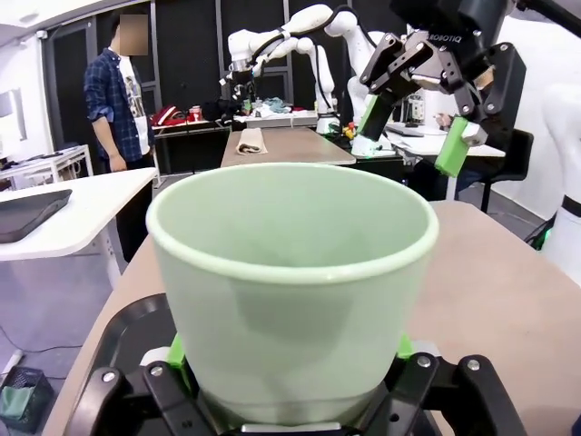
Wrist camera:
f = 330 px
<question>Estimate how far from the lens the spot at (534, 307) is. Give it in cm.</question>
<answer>Roughly 29.1 cm from the viewpoint.</answer>
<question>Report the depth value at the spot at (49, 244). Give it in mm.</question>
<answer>The camera is 516 mm from the spot at (49, 244).</answer>
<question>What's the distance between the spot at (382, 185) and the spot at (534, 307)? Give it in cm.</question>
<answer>Just about 32.0 cm.</answer>
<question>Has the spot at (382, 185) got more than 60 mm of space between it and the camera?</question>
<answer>Yes</answer>
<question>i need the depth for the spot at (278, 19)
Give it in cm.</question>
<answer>Roughly 381.4 cm.</answer>
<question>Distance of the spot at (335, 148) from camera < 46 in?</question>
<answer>No</answer>
